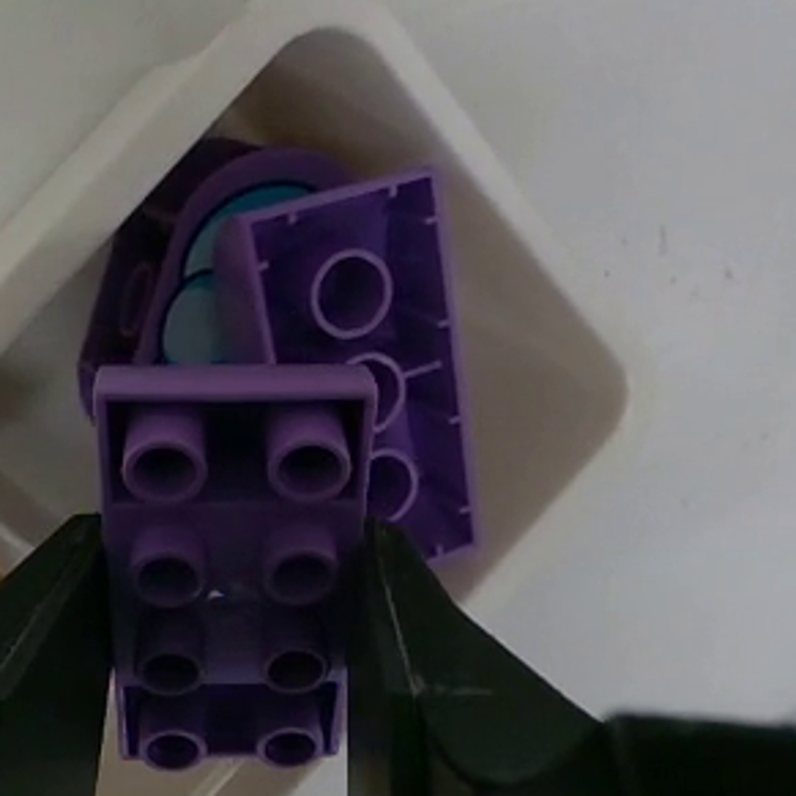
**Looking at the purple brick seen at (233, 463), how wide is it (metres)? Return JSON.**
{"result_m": 0.029}

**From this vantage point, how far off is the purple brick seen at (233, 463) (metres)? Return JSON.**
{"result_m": 0.127}

